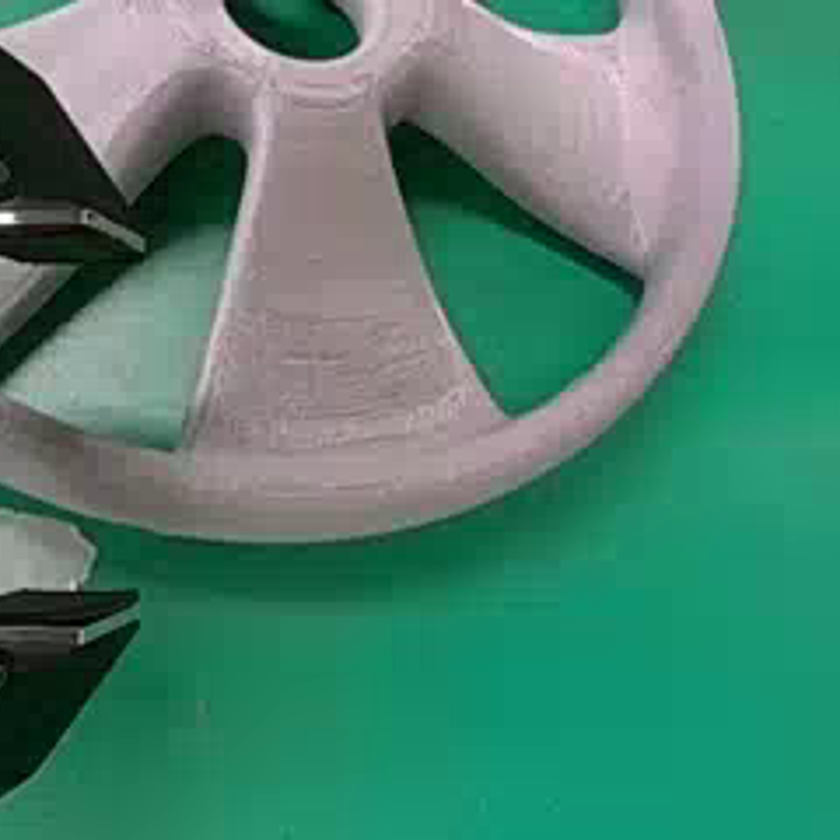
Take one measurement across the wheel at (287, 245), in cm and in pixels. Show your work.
True span ≈ 12.3 cm
Opposite edges: (287, 61), (287, 540)
Span in pixels = 540 − 61 = 479 px
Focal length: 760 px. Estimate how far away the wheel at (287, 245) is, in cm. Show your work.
Depth = focal length × true span / span in pixels = 760 × 12.3 / 479 = 19.5 cm
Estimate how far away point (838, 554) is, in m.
0.279
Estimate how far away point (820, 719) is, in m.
0.260
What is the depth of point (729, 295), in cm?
29.3
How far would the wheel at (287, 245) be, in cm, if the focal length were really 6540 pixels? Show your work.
Depth = focal length × true span / span in pixels = 6540 × 12.3 / 479 = 167.9 cm
